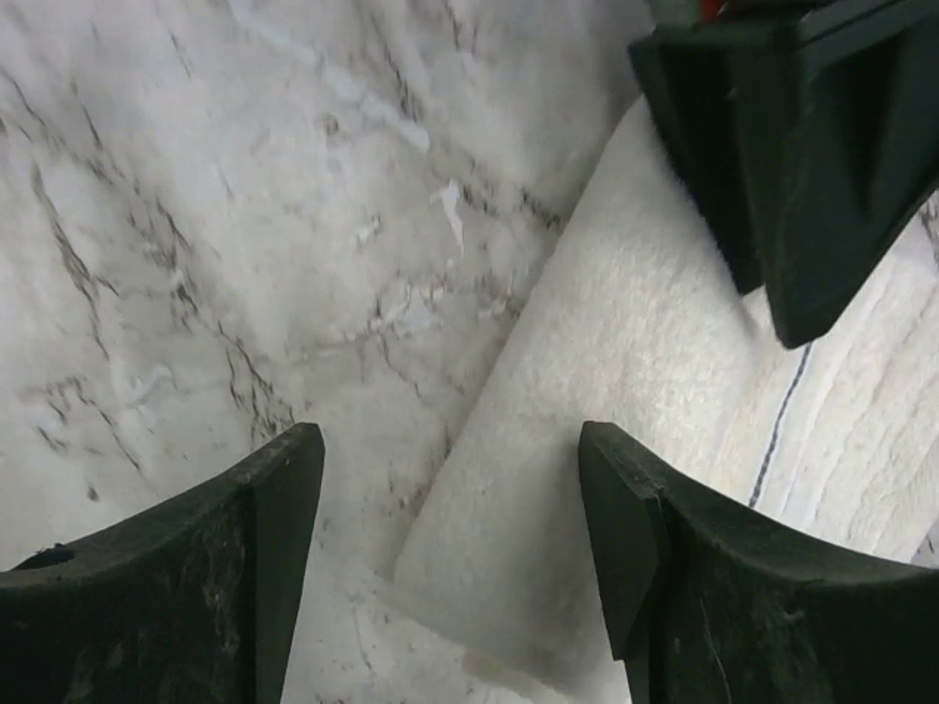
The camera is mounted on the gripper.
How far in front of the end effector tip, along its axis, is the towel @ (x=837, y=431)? 3.0cm
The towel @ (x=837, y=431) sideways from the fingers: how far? right: 12.3cm
